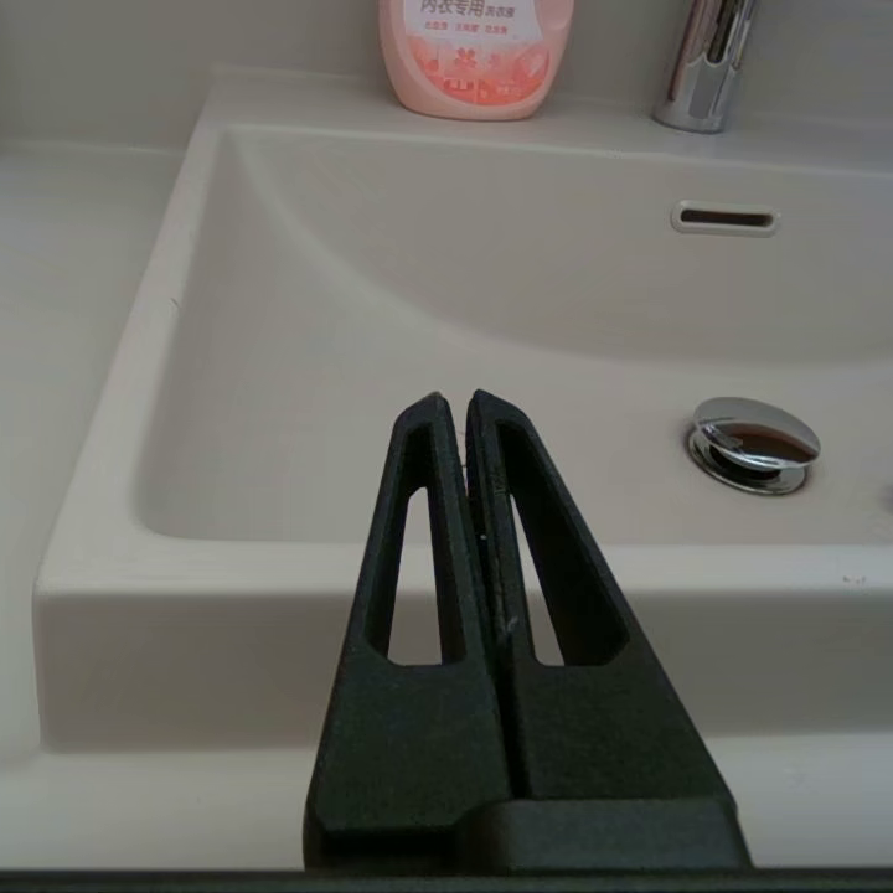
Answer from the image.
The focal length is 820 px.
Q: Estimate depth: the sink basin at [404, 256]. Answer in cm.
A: 49cm
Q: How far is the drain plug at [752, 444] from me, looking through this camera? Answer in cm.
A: 45cm
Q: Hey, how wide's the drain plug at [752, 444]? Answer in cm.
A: 6cm
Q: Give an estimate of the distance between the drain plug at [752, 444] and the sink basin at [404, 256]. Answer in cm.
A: 23cm
